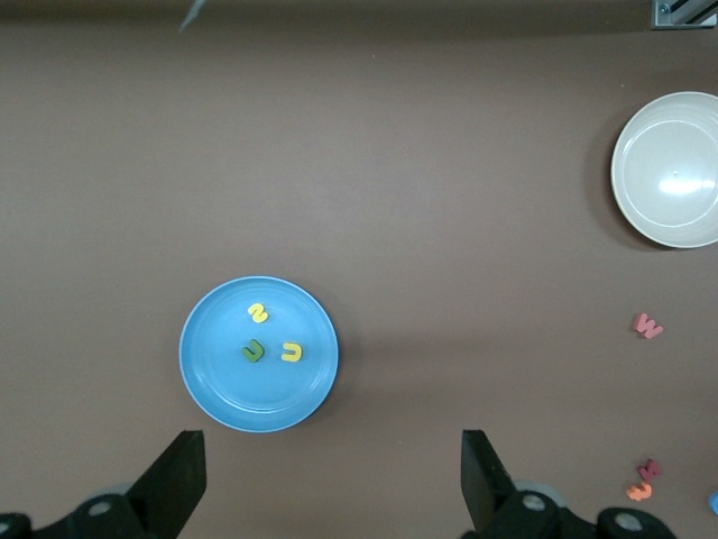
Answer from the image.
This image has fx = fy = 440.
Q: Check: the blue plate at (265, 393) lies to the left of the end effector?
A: Yes.
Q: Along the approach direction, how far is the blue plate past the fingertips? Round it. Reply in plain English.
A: Projected onto the approach axis, the distance from the fingertips to the blue plate comes to 39 cm.
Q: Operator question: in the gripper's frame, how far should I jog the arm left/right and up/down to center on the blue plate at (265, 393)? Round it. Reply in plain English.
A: The sideways and vertical offset from the gripper's axis to the blue plate at (265, 393) is 12 cm left and 13 cm down.
